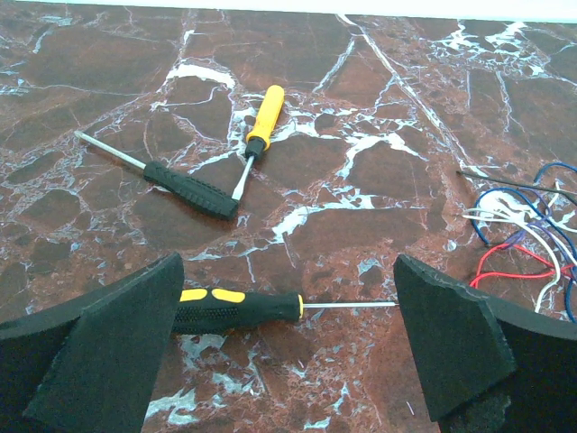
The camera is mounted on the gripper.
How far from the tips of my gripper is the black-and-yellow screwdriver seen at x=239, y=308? ~0.061 m
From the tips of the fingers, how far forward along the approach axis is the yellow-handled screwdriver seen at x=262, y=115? ~0.169 m
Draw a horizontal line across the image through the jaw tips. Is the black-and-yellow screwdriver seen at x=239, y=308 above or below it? below
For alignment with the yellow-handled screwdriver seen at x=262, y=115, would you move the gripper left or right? left
